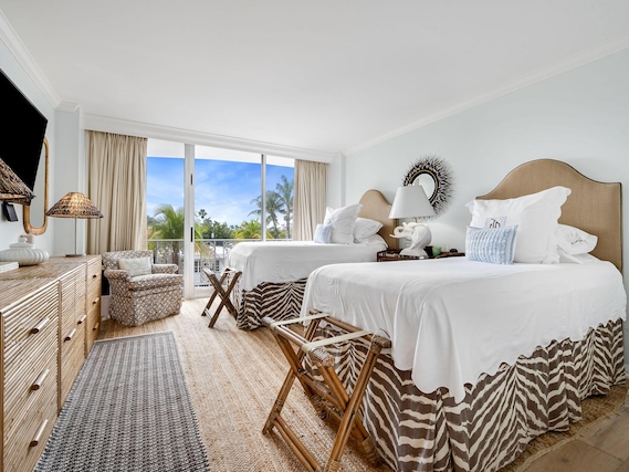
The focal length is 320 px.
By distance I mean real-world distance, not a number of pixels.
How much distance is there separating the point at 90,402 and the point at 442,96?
3.89 metres

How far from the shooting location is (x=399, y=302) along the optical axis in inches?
55.7

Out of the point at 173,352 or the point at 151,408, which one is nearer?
the point at 151,408

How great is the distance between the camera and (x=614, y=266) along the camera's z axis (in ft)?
7.25

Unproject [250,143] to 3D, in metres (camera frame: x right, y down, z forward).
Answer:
(-0.98, -1.42, 4.81)

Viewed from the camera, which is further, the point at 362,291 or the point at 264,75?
the point at 264,75

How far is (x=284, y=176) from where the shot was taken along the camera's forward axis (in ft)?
20.2

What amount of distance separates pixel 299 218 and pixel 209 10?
12.0 feet

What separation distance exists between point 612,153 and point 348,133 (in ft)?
9.30

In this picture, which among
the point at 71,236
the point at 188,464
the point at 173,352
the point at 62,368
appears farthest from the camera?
the point at 71,236

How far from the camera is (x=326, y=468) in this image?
1.26 m

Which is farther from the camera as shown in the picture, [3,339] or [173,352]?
[173,352]

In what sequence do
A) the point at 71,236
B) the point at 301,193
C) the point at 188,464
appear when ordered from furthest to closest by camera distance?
the point at 301,193 > the point at 71,236 > the point at 188,464

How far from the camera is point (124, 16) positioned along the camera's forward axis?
2.03 metres

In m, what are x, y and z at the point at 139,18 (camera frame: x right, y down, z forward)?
(-1.15, -1.43, 2.05)

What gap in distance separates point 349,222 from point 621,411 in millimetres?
2944

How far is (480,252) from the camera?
2348 millimetres

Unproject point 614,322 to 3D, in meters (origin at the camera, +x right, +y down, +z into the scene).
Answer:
(1.97, 0.57, 2.14)

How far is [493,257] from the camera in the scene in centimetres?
223

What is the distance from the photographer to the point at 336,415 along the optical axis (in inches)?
58.4

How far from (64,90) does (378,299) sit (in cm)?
367

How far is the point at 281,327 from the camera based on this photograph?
5.07ft

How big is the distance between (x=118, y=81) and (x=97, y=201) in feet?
5.65
